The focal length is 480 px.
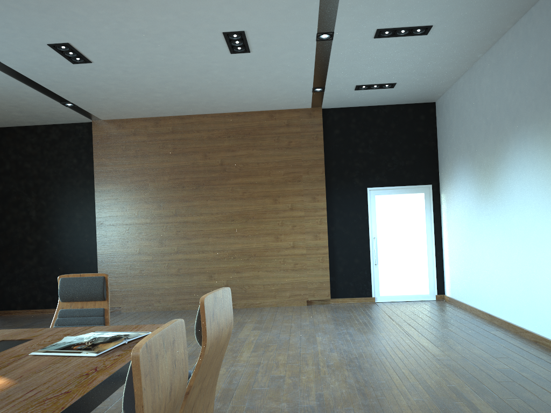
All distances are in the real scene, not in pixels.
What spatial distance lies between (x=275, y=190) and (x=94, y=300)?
5715 millimetres

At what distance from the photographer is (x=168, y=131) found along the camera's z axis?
9.12m

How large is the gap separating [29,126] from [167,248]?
367 cm

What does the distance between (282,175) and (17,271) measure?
18.1 feet

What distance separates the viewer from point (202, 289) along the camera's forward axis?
905cm

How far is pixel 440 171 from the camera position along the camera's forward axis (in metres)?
8.81

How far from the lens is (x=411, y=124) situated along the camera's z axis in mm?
8970

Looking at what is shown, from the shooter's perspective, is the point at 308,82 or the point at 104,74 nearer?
the point at 104,74

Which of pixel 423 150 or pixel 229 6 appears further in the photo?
pixel 423 150

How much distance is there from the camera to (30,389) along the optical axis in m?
1.84

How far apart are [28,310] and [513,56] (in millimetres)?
9223

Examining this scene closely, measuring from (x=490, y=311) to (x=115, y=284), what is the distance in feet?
21.5

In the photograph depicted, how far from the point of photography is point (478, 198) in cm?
701

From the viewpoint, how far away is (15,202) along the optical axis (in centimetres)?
937

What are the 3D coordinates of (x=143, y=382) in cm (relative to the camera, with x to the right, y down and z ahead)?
(-29, 34, 105)

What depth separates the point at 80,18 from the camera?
5.01 meters

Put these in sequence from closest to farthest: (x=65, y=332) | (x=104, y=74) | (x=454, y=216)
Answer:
(x=65, y=332)
(x=104, y=74)
(x=454, y=216)

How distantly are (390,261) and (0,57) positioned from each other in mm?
6934

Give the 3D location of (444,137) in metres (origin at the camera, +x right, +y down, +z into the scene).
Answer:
(3.02, -1.62, 8.53)

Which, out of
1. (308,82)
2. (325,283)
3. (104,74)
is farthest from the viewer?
(325,283)

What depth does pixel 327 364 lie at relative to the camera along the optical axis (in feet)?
16.0

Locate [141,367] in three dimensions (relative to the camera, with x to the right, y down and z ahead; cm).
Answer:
(-29, 31, 105)

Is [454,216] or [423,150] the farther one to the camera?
[423,150]
